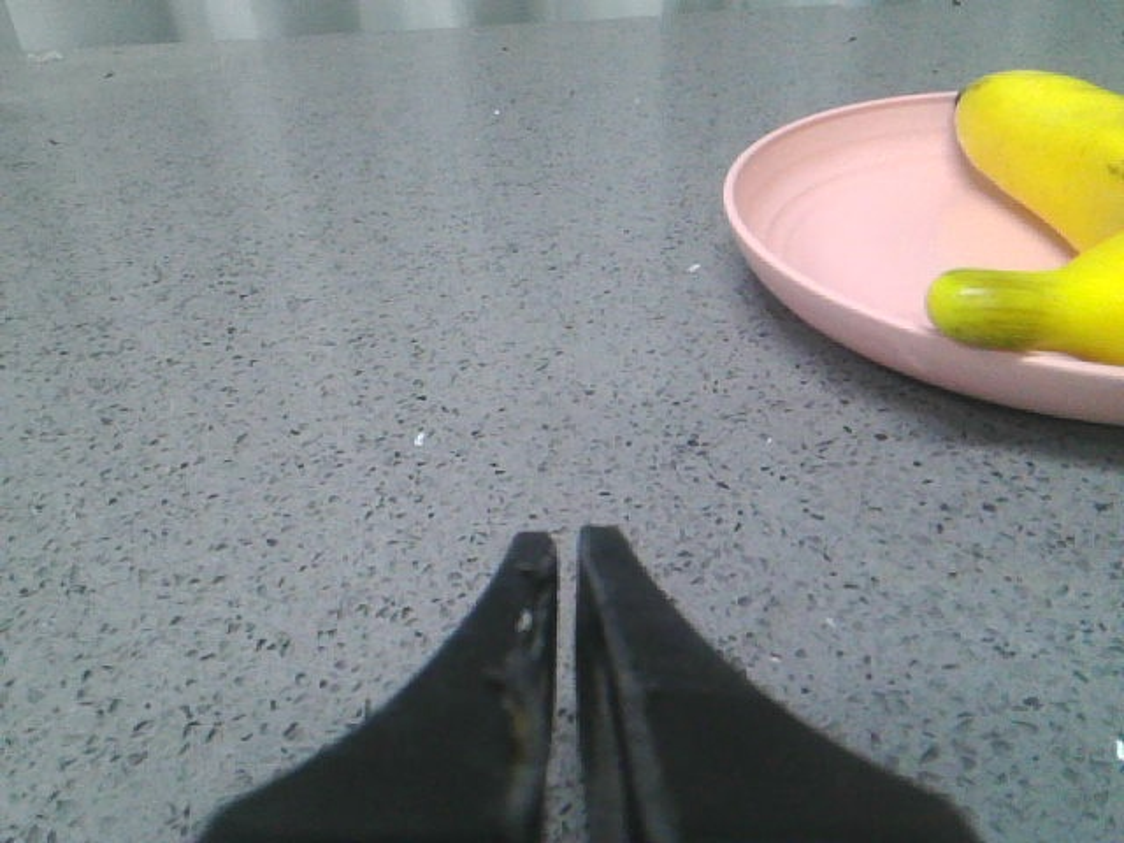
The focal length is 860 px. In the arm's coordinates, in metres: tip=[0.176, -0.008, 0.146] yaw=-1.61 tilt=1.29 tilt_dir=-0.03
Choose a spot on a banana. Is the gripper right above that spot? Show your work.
Banana: pixel (1052, 160)
Where the gripper would land: (558, 794)
Gap right in the image ≈ 0.149 m
Gap up in the image ≈ 0.179 m
Image right, in the arm's axes = (cos(yaw), sin(yaw)) = (cos(-1.61), sin(-1.61)) = (-0.039, -0.999)
Image up, in the arm's axes = (-sin(yaw), cos(yaw)) = (0.999, -0.039)
Move = gap right × image right + gap up × image up = 0.149 × (-0.039, -0.999) + 0.179 × (0.999, -0.039) = (0.173, -0.156) m
Target = tip + move = (0.176, -0.008) + (0.173, -0.156) = (0.349, -0.164) m
Length of the move = √(0.173² + (-0.156)²) = 0.233 m
Lined up (within 0.02 m)? 0.233 ≥ 0.02, so no
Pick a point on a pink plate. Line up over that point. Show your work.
Pink plate: pixel (845, 195)
Where the gripper would land: (558, 794)
Gap right in the image ≈ 0.103 m
Gap up in the image ≈ 0.219 m
Image right, in the arm's axes = (cos(yaw), sin(yaw)) = (cos(-1.61), sin(-1.61)) = (-0.039, -0.999)
Image up, in the arm's axes = (-sin(yaw), cos(yaw)) = (0.999, -0.039)
Move = gap right × image right + gap up × image up = 0.103 × (-0.039, -0.999) + 0.219 × (0.999, -0.039) = (0.215, -0.111) m
Target = tip + move = (0.176, -0.008) + (0.215, -0.111) = (0.391, -0.119) m
Length of the move = √(0.215² + (-0.111)²) = 0.242 m
Lined up before the move (within 0.02 m)? 0.242 ≥ 0.02, so no
